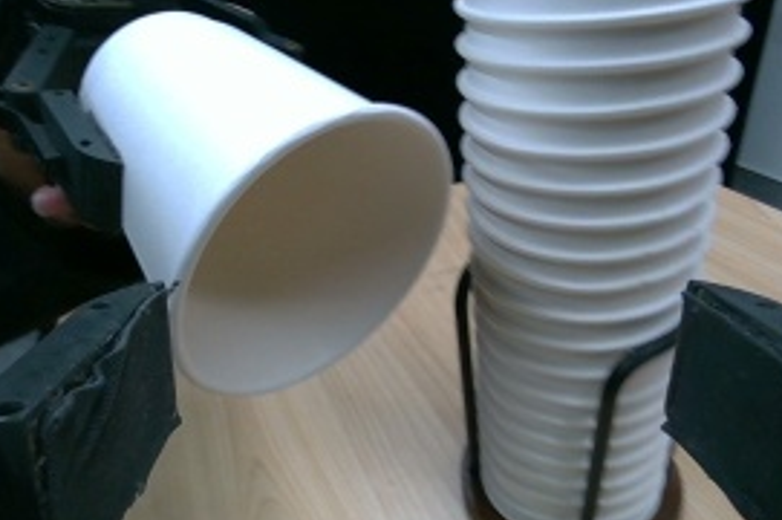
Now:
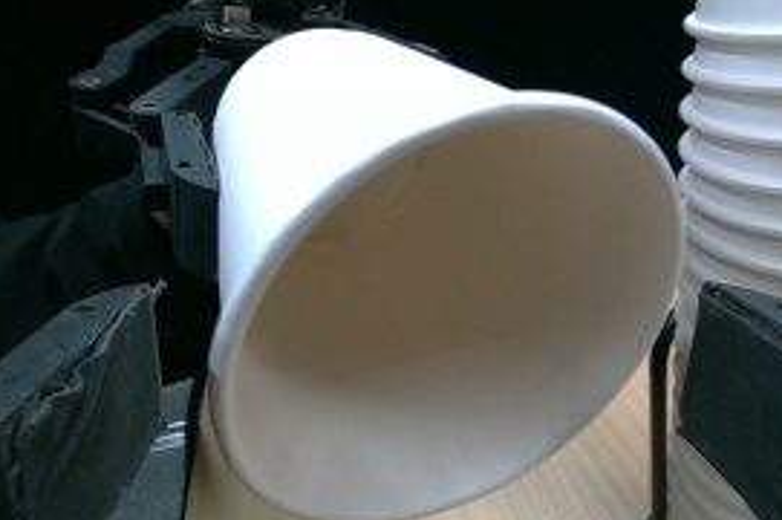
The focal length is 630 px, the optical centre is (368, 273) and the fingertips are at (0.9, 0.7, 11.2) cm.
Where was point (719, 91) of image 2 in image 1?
[485, 67]
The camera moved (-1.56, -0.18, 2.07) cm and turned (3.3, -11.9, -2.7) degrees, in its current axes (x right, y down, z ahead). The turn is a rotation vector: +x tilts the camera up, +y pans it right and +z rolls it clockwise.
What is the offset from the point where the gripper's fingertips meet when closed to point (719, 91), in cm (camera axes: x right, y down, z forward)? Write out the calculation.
Match in image 1: (485, 67)
Lens distortion: small
Corrected for the turn = (485, 67) rotated by (-3.3, 11.9, 2.7) degrees = (634, 104)
Disparity in x = 634 - 719 = -85 px
Pixels from centre = 634 - 368 = 266 px
Depth = (focal length * move right - pixels from centre * move ahead) / disparity = (630 * (-1.56) - 266 * 2.07) / (-85) = (-982.8 - 550.62) / (-85) = -1533.42 / (-85) = 18.0 cm
Right of the camera = (x - centre x) * depth / focal length = (719 - 368) * 18.0 / 630 = 10.0 cm
Down from the camera = (y - centre y) * depth / focal length = (91 - 273) * 18.0 / 630 = -5.2 cm
From the fingertips = (right, down, depth) - fingertips = (10.0, -5.2, 18.0) - (0.9, 0.7, 11.2) = (9.1, -5.9, 6.8) cm
Would closing now pinch that exact spot? no
